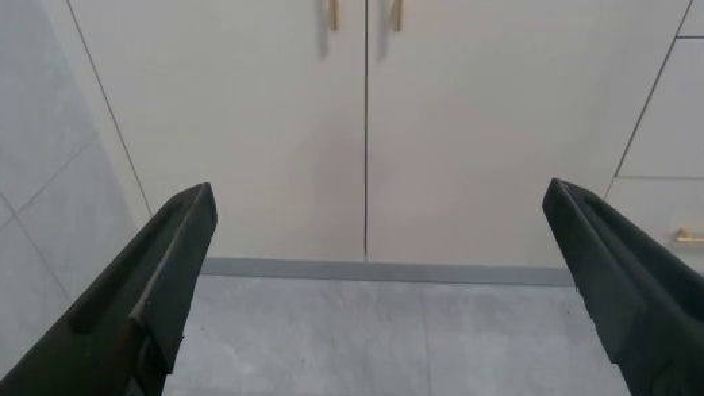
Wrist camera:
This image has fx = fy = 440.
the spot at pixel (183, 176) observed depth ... 78 cm.
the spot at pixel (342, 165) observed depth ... 76 cm.
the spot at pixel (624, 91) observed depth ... 65 cm.
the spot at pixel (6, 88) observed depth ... 54 cm.
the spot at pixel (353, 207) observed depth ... 82 cm.
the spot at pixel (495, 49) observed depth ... 62 cm.
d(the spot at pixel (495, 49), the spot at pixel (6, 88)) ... 64 cm.
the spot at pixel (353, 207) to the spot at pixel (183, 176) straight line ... 31 cm.
